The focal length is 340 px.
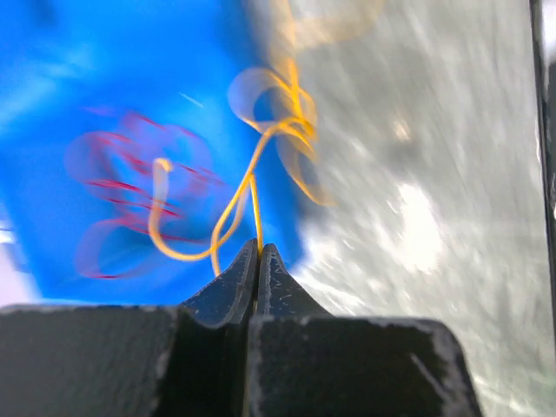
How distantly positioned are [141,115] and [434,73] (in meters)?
0.250

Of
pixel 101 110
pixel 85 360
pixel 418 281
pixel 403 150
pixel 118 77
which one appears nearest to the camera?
pixel 85 360

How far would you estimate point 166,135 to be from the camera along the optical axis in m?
0.307

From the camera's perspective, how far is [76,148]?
1.092 feet

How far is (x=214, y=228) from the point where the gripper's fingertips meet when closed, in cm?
17.2

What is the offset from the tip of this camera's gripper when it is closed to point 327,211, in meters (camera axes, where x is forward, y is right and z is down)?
(0.102, 0.044, -0.017)

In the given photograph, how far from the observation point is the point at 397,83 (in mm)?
201

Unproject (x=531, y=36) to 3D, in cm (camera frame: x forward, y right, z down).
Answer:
(16.5, 12.4, -8.5)

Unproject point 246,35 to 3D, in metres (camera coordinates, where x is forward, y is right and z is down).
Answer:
(0.228, -0.021, -0.118)

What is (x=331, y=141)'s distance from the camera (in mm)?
233

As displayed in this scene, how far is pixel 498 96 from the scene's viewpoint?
0.585 feet

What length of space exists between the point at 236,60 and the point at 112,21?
14.2 centimetres

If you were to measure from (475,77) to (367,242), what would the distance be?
121mm

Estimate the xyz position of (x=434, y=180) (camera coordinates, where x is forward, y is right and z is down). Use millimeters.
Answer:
(207, 97, -19)

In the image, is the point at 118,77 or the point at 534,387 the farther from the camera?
the point at 118,77

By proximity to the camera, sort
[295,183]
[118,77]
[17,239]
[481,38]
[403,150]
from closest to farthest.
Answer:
[481,38] → [403,150] → [295,183] → [17,239] → [118,77]

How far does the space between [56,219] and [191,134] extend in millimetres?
152

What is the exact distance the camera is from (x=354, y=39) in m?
0.205

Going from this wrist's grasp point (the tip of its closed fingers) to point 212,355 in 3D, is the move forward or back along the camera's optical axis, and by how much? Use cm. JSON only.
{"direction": "back", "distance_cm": 10.1}

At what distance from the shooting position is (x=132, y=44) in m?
0.294

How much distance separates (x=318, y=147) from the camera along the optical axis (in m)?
0.240

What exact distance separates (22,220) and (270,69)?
248 millimetres

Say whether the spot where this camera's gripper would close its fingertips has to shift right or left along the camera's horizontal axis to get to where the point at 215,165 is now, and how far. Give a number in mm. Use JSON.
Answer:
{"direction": "left", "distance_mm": 47}

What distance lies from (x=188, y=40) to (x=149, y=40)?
47mm

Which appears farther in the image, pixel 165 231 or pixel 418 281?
pixel 165 231

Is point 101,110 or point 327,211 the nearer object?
point 327,211

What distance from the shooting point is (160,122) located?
12.07 inches
